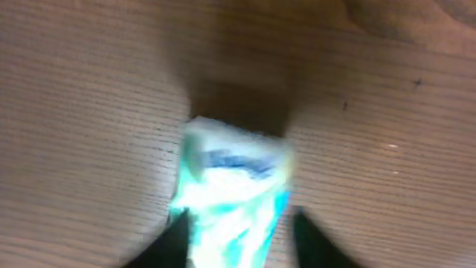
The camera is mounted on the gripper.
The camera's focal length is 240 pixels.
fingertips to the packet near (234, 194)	15 millimetres
